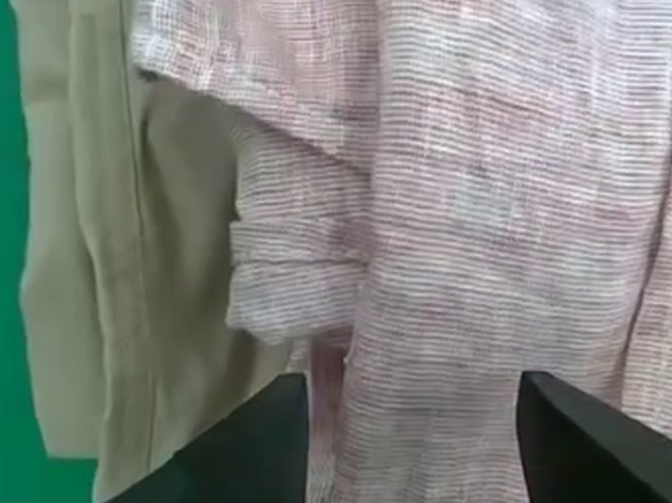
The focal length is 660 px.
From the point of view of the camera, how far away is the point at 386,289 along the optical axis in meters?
0.12

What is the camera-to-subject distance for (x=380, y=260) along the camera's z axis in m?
0.12

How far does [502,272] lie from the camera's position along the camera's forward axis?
0.12m

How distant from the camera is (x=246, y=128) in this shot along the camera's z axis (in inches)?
4.97

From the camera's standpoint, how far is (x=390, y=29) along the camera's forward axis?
11.5 cm

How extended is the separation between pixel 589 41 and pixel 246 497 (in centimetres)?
10.4

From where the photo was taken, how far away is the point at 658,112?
0.13 m

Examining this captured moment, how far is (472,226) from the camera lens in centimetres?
11.7

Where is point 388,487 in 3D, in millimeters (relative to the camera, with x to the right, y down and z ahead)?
(10, 46, 125)

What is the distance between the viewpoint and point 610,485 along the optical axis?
7.7 cm

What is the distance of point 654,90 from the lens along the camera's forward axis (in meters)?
0.13

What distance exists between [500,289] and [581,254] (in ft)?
0.06

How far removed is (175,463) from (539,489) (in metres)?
0.06

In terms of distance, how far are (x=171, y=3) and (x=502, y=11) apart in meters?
0.06

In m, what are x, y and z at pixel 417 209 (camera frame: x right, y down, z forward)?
(0.014, -0.007, 0.115)

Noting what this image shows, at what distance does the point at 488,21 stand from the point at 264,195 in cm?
5.1

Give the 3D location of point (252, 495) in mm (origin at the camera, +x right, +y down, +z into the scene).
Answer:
(-9, 26, 69)

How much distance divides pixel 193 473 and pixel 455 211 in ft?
0.22
